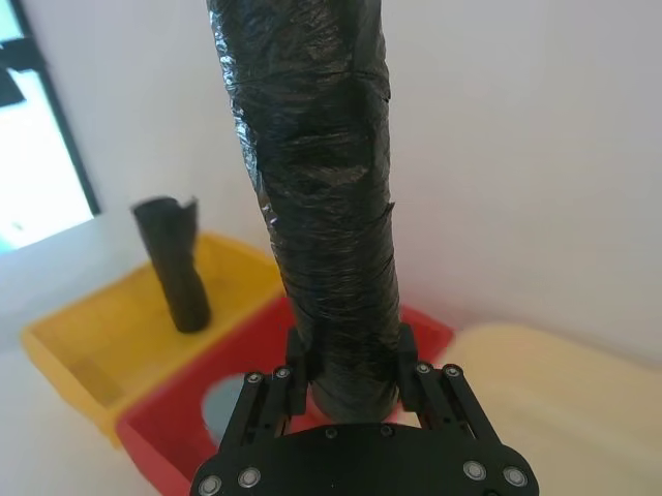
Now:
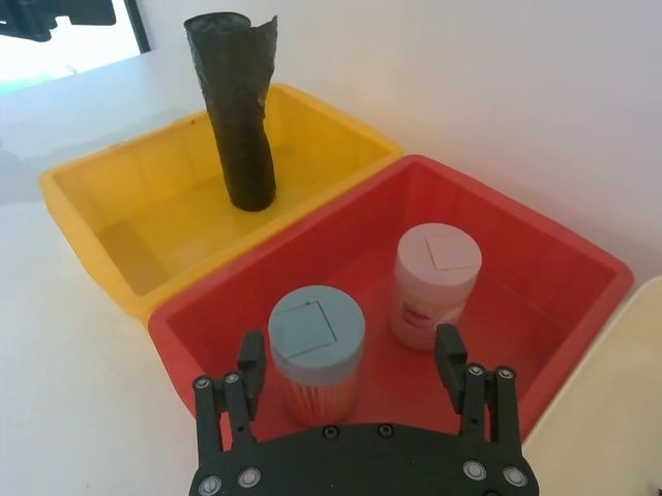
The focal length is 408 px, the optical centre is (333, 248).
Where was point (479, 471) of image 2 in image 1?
on the gripper
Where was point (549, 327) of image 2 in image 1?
hidden
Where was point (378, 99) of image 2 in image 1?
hidden
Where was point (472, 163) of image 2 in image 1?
hidden
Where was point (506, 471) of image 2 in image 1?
on the gripper
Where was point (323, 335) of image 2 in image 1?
hidden
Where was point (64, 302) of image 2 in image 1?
[35, 435]
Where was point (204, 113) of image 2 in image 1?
[149, 264]
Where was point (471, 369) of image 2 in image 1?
on the gripper
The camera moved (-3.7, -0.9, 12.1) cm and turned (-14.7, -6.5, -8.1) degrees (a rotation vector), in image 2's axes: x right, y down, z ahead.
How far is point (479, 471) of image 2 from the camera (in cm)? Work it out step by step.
Same point in image 1: it moves with the camera, so can't triangulate
Depth by eye ≈ 9.9 cm
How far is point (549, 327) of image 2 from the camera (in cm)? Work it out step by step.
Same point in image 1: hidden, so can't triangulate
Depth by eye ≈ 30.1 cm
